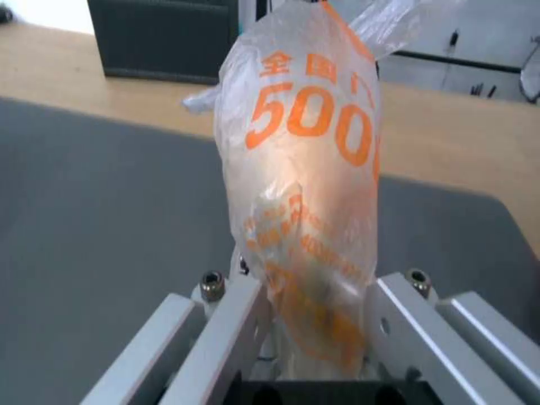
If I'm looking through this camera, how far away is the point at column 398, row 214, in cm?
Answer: 27.8 centimetres
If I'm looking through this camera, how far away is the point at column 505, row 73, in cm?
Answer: 228.3 centimetres
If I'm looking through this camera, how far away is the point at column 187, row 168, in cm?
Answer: 27.7 centimetres
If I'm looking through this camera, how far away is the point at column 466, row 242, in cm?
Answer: 26.7 centimetres
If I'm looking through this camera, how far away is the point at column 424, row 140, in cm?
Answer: 38.7 centimetres
